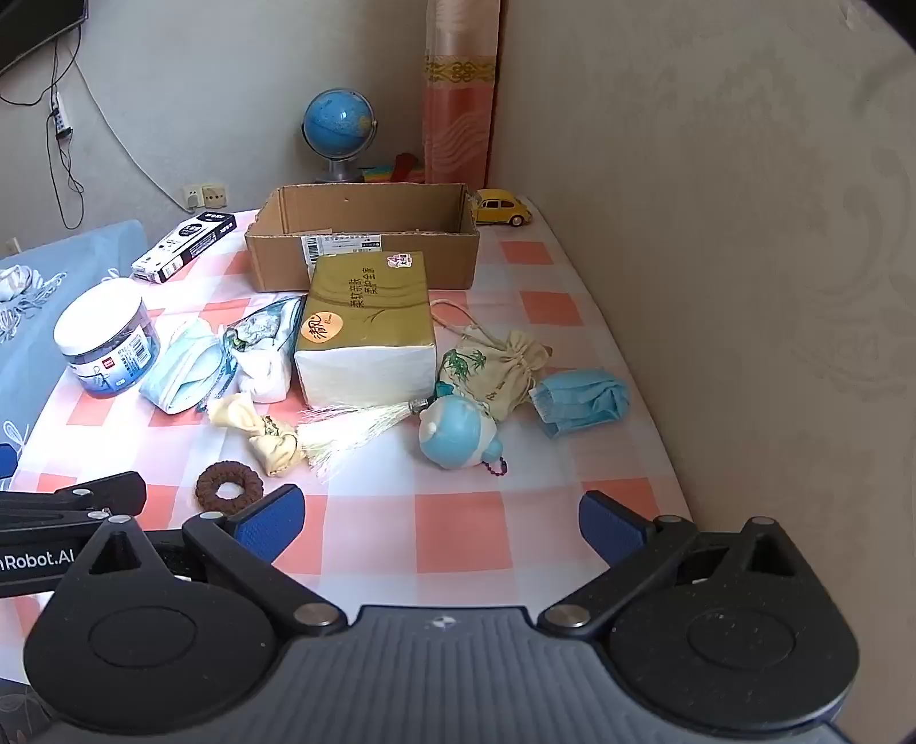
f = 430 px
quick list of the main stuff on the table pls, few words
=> cardboard box, gold box, jar, masks, pouches, tassel, hair tie, toy car, globe
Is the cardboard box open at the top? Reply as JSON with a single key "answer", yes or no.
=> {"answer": "yes"}
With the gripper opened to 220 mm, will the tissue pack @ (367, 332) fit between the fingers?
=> yes
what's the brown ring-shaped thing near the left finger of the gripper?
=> It looks like a brown fabric hair tie.
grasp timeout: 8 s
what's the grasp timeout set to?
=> 8 s
